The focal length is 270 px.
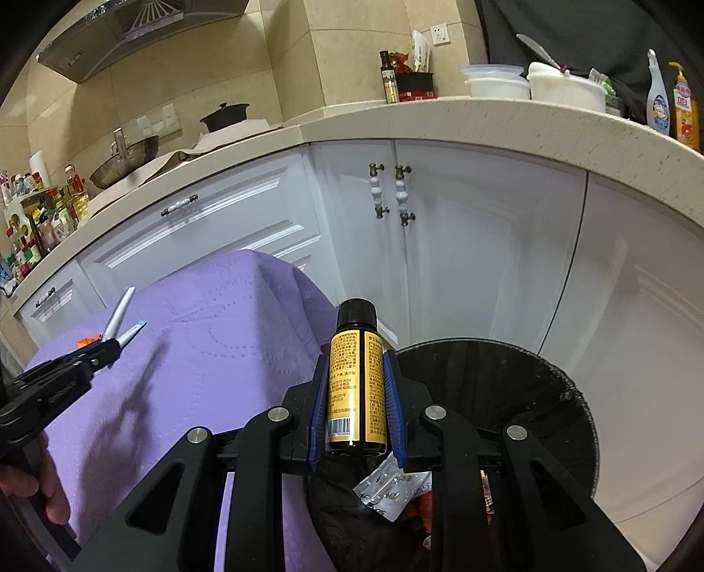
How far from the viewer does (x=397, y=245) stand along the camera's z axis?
0.594 metres

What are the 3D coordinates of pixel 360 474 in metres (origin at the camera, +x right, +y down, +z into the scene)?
(0.005, 0.208, 0.267)

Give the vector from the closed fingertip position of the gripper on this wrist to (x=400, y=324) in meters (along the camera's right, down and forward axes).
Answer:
(0.127, 0.042, 0.641)

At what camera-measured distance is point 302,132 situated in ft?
2.238

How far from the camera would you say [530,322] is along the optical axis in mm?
353

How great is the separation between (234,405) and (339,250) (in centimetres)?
79.7

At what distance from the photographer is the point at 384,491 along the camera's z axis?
0.848ft

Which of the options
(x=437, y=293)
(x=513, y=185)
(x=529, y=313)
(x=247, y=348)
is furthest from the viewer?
(x=437, y=293)

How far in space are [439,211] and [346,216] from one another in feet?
1.246

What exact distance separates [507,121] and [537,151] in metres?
0.047

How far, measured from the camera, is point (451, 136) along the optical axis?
29.8 centimetres

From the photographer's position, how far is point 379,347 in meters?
0.118

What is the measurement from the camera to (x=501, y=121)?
0.725 ft

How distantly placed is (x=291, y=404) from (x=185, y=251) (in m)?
0.791

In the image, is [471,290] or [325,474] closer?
[325,474]

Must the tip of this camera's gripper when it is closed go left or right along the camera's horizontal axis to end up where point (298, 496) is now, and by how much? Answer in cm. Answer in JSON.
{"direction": "left", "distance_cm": 3.9}

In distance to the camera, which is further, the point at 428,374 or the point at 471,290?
the point at 471,290

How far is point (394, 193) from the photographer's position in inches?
19.88

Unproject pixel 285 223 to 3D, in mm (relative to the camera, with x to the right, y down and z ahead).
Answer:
(-226, -234, 826)

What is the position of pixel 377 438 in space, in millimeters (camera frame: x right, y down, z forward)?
(8, 51, 87)

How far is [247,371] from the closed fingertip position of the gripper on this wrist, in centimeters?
12.5

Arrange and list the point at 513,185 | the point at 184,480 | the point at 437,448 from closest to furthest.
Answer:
1. the point at 184,480
2. the point at 437,448
3. the point at 513,185

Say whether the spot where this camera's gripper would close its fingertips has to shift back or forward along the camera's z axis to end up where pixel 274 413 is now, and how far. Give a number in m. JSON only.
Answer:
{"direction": "back", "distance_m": 0.053}

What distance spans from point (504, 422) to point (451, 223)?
318mm

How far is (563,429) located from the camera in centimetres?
19.4

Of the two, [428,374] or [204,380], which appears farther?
[428,374]

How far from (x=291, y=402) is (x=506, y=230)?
0.359 m
